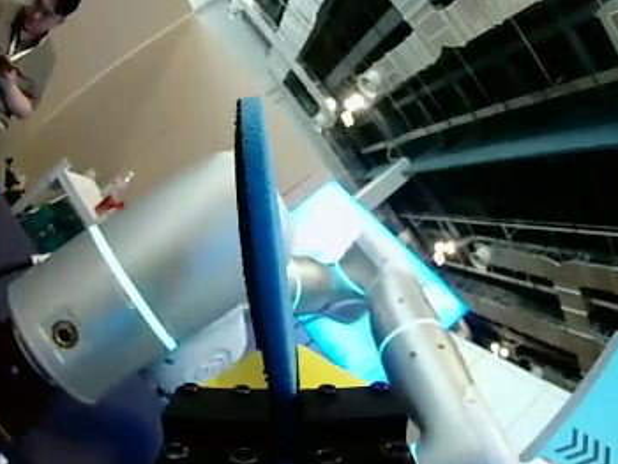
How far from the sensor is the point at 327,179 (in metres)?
2.362

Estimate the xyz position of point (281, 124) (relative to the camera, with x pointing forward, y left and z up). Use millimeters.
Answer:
(2333, 174, 692)

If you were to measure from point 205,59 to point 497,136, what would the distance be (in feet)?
14.973

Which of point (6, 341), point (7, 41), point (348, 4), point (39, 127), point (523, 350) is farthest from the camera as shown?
point (523, 350)

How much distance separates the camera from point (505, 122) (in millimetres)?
4824

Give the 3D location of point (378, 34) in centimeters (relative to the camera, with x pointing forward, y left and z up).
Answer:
(523.4, -113.8, 309.1)

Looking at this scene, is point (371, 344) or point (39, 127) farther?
point (39, 127)

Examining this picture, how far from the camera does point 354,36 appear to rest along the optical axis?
5.792 m

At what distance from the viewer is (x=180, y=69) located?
2.249 meters

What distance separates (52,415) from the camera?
1.576 feet

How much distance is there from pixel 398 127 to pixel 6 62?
678.1cm

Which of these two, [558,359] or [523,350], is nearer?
[558,359]

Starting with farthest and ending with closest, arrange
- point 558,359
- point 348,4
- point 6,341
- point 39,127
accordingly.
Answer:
point 558,359, point 348,4, point 39,127, point 6,341

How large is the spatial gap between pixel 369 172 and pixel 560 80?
501.3 centimetres

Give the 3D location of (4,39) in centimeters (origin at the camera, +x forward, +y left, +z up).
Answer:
(102.2, 128.4, 79.0)

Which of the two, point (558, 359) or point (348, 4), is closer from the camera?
point (348, 4)

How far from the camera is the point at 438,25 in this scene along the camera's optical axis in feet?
13.098

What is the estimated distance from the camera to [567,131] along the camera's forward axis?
3.803 meters

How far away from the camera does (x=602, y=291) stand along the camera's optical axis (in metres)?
4.758

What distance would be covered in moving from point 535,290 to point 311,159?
6267 millimetres

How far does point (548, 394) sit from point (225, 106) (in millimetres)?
3001

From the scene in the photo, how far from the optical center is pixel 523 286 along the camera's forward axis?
260.34 inches

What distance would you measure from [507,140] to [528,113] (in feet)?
1.810
